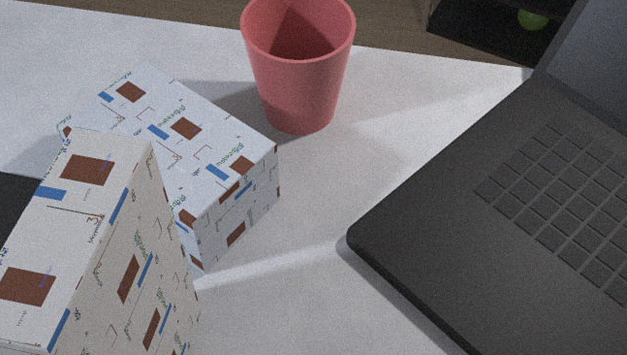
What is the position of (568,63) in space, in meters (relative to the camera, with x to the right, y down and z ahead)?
(0.212, -0.095, 0.544)

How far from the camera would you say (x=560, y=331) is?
0.429 meters

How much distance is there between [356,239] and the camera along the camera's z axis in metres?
0.470

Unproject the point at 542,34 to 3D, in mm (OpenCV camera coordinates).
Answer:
(551, -345, 1581)

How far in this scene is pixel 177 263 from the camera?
0.376 meters

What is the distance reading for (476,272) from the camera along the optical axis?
0.455m

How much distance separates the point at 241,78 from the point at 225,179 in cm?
17.0

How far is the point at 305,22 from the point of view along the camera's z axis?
1.728 feet

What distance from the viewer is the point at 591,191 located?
493mm

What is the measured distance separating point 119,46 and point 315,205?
0.240 metres

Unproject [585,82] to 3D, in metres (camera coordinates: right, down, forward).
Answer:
(0.224, -0.078, 0.538)

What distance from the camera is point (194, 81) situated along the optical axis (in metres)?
0.574

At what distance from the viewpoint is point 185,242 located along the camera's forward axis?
1.465 feet

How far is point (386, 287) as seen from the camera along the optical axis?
0.461m
